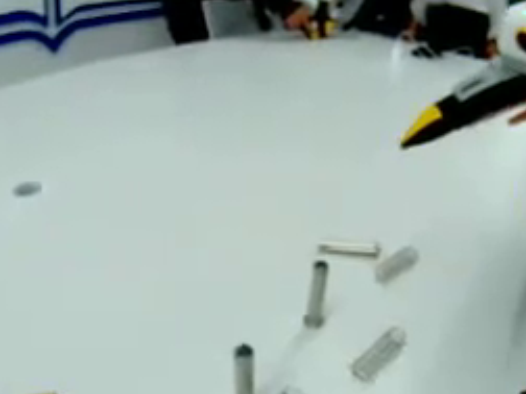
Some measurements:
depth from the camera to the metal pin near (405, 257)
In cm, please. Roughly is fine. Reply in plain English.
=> 42 cm or so.
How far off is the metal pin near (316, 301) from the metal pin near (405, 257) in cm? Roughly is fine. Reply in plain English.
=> Looks like 13 cm.
